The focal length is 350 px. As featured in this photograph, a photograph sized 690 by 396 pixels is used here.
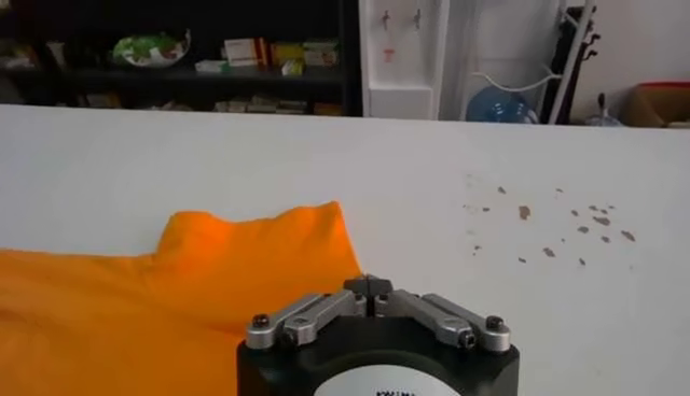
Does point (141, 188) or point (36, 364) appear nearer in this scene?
point (36, 364)

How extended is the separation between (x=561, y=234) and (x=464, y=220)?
0.070 meters

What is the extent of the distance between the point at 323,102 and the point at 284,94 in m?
0.208

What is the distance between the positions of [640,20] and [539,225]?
65.01 inches

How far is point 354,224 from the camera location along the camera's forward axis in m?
0.283

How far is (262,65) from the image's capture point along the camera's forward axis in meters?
1.625

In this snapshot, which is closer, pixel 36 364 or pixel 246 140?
pixel 36 364

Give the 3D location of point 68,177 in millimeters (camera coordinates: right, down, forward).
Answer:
(-294, -24, 366)

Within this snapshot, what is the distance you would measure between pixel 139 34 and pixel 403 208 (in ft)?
6.079

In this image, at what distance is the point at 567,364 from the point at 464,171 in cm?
18.1

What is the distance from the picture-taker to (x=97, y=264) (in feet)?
0.868

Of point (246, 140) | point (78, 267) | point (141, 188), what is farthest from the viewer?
point (246, 140)

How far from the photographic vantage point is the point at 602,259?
9.42 inches

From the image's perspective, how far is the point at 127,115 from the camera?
47.6 cm

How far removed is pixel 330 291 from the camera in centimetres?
23.4

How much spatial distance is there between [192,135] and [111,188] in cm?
11.1

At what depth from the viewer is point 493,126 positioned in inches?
15.28

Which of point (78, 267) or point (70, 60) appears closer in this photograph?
point (78, 267)

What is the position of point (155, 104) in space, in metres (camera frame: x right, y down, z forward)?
(-1.101, -0.539, 1.998)

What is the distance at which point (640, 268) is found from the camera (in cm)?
23.2

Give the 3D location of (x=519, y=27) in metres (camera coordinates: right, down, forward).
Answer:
(0.709, -0.719, 1.462)

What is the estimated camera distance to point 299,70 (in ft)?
4.940

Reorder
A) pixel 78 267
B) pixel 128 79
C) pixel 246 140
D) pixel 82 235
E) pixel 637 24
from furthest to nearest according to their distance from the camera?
pixel 128 79, pixel 637 24, pixel 246 140, pixel 82 235, pixel 78 267
